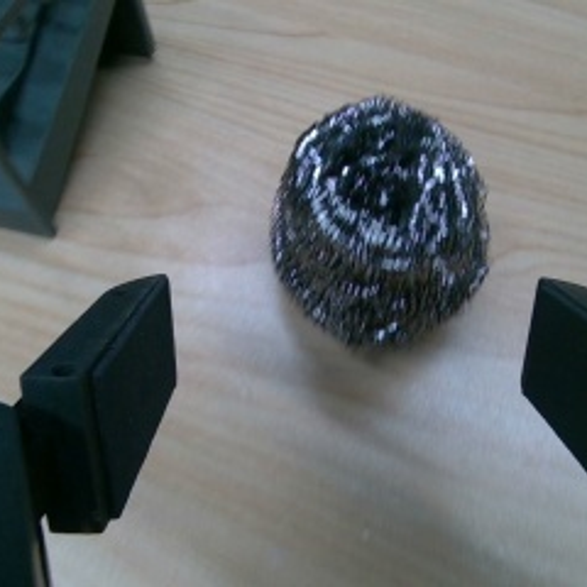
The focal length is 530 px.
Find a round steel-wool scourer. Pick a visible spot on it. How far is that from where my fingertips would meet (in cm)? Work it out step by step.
Where the fingertips would meet: at (346, 334), depth ≈ 11.2 cm
Round steel-wool scourer: at (380, 231), depth ≈ 11.5 cm
Forward = object depth - fingertip depth = 11.5 - 11.2 = 0.3 cm
Right of the fingertips ≈ 0.8 cm
Down from the fingertips ≈ -2.2 cm
Distance = sqrt(forward^2 + right^2 + down^2) = sqrt(0.3^2 + 0.8^2 + (-2.2)^2) = 2.4 cm
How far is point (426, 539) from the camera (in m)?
0.13
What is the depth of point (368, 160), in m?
0.12
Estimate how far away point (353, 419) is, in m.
0.14
